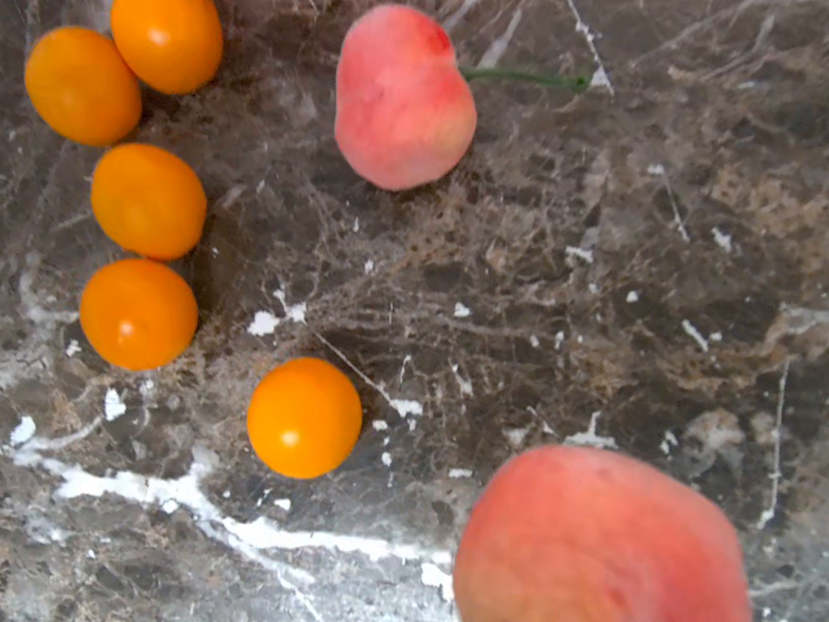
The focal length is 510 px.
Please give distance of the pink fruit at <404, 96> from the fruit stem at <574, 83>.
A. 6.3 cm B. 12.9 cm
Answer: A
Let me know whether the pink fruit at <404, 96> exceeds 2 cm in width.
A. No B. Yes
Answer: B
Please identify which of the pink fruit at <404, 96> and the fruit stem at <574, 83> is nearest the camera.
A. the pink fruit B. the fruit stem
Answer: A
